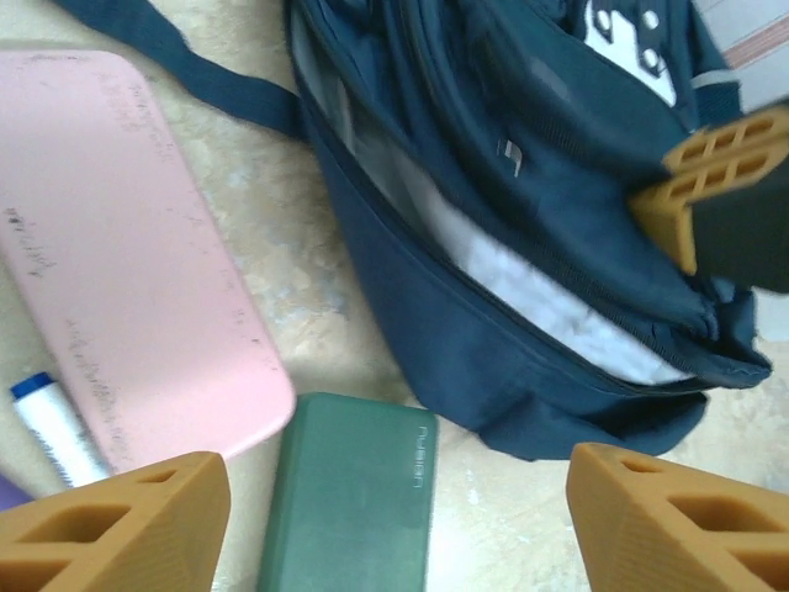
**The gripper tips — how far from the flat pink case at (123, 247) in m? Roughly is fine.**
0.13

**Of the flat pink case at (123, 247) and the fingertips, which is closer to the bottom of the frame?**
the fingertips

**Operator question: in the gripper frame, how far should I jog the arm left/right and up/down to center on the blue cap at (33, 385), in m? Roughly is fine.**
left: 0.12, down: 0.03

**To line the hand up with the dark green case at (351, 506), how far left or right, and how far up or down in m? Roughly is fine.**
left: 0.02, down: 0.09

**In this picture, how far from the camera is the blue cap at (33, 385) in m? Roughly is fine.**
0.16

